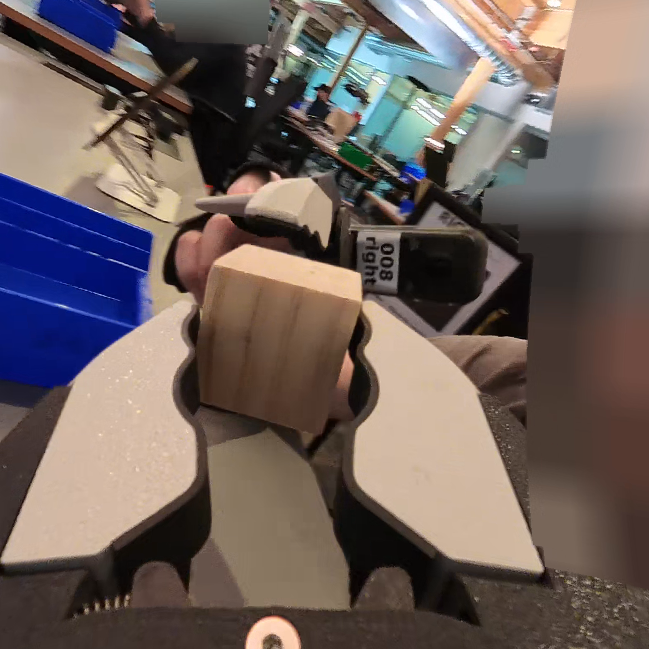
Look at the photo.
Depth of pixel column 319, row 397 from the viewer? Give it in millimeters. Its depth is about 117 mm.
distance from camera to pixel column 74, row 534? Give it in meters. Somewhere near 0.060 m.
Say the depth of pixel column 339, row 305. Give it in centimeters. Pixel column 339, row 305 sits about 11.0 cm away.
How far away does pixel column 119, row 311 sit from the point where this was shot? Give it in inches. It's roughly 21.3 in from the lens.
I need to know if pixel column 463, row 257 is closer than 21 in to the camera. Yes
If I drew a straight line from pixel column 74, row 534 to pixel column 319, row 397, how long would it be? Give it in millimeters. Around 67 mm.
